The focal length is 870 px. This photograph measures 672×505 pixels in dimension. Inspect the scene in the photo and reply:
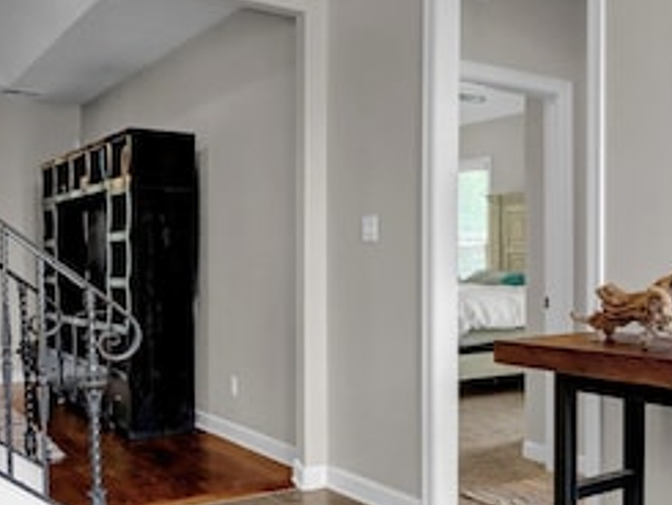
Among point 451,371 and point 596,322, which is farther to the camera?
point 451,371

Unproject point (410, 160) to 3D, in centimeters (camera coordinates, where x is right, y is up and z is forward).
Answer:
(32, 38, 364)

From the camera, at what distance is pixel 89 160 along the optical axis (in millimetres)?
6463

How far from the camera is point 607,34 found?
102 inches

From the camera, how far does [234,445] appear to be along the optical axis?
5327 millimetres

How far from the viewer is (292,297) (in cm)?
482

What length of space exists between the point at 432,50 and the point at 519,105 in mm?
5553

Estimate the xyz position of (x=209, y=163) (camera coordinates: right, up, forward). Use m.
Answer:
(-0.73, 0.55, 5.74)

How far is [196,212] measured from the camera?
19.3 feet

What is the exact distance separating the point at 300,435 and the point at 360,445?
40 centimetres

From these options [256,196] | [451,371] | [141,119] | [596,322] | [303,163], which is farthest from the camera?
[141,119]

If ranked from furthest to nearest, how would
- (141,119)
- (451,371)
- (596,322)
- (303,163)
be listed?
(141,119) > (303,163) > (451,371) > (596,322)

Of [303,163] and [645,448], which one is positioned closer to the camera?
[645,448]

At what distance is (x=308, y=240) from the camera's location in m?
4.24

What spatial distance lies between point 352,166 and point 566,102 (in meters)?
1.21

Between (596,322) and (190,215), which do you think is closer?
(596,322)

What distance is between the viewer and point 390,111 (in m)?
3.77

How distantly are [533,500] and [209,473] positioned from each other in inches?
67.6

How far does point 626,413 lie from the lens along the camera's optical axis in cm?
237

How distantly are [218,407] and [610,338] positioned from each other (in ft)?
12.5

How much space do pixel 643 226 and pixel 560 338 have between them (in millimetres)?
451

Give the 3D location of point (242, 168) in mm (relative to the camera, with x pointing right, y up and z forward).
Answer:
(-492, 476, 5294)

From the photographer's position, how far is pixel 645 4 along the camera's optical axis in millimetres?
2458
